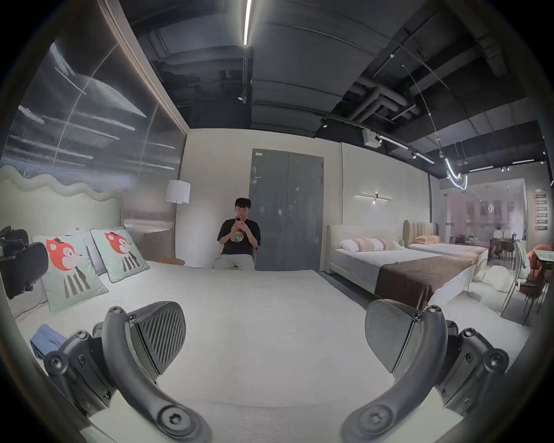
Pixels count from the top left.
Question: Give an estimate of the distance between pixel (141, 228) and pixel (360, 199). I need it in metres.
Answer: Roughly 4.0 m.

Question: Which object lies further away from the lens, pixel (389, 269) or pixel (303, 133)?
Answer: Pixel (303, 133).

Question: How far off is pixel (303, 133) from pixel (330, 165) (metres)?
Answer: Roughly 0.9 m.

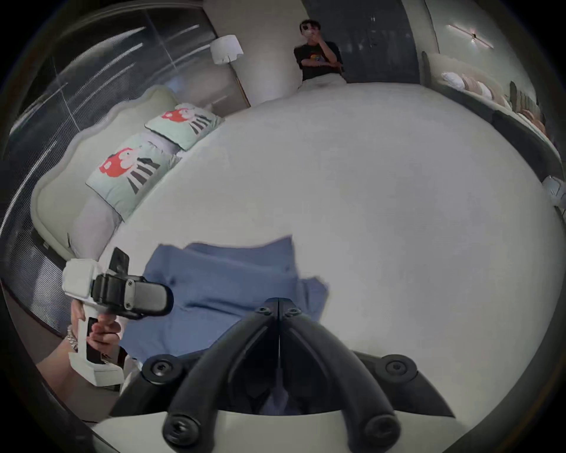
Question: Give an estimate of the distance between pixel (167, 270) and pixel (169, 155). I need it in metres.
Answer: Roughly 0.7 m.

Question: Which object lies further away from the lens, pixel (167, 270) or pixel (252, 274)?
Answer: Pixel (167, 270).

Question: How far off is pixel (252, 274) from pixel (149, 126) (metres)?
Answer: Roughly 1.2 m.

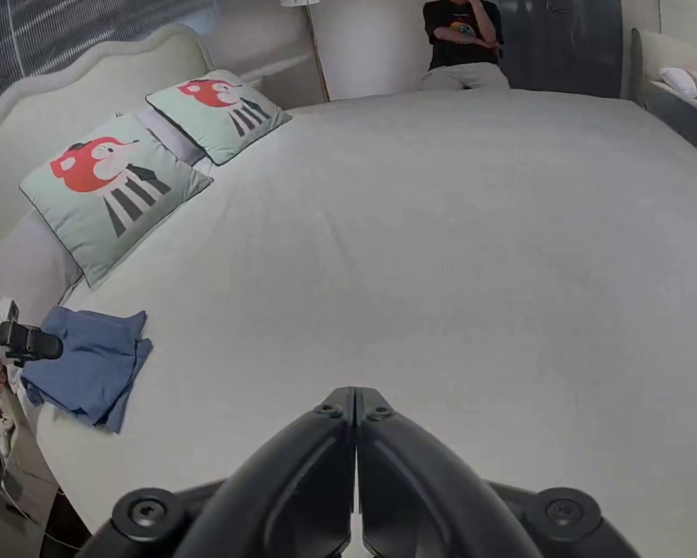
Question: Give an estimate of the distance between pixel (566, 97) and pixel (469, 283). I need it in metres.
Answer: Roughly 1.0 m.

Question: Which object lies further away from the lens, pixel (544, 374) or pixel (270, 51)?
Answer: Pixel (270, 51).

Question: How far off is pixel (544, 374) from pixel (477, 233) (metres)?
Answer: Roughly 0.2 m.

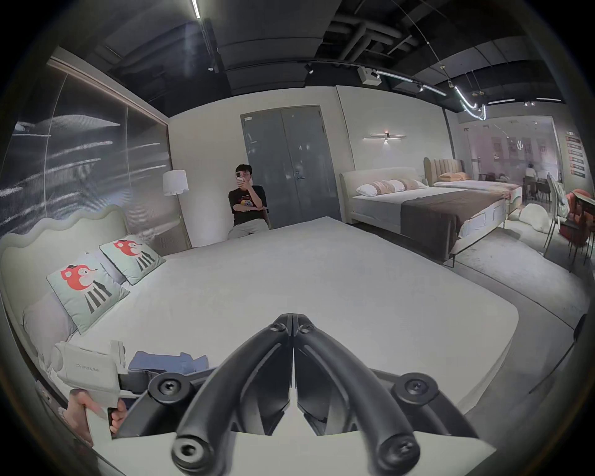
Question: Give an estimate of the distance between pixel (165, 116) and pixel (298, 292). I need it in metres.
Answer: Roughly 3.7 m.

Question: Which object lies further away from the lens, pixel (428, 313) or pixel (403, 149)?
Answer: Pixel (403, 149).

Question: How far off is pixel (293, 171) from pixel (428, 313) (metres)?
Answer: Roughly 3.0 m.

